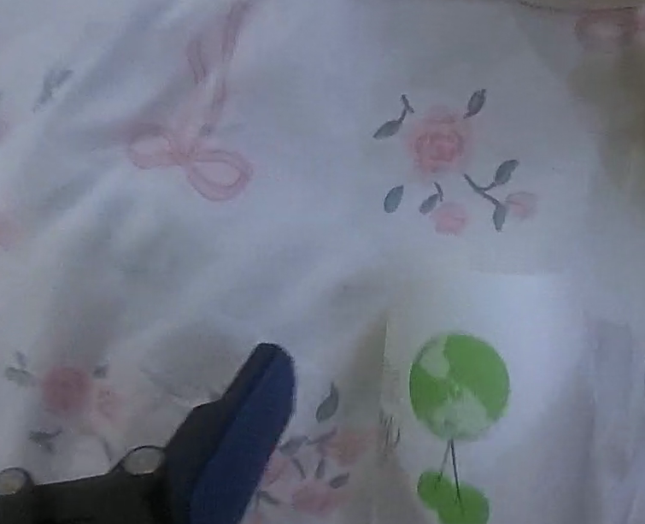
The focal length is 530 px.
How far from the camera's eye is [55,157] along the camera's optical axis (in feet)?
0.569

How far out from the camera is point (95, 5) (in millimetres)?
169

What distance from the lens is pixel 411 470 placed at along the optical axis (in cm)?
11.6

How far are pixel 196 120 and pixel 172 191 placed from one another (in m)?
0.024

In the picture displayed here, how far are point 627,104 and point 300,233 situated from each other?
119mm

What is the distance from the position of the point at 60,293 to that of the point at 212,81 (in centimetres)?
9.1

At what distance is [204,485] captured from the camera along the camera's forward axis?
3.19 inches

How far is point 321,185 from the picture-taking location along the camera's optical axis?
0.166 meters

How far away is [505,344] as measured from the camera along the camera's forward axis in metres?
0.111

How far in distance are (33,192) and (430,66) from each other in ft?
0.492

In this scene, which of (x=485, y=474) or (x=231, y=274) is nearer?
(x=485, y=474)

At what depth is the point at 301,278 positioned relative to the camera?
167 mm

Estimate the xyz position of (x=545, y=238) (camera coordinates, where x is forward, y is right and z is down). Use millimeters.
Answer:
(159, 72, -7)

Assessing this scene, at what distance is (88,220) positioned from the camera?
0.173 metres

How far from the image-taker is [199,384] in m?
0.170

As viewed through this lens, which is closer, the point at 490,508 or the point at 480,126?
the point at 490,508

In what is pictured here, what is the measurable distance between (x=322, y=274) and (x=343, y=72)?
6.5 cm

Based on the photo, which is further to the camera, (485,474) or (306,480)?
(306,480)

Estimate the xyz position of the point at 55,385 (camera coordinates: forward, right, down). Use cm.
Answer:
(17.2, -10.1, 4.6)

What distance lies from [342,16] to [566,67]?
0.078 meters

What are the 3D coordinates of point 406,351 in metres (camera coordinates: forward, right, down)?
(0.122, 0.019, 0.021)
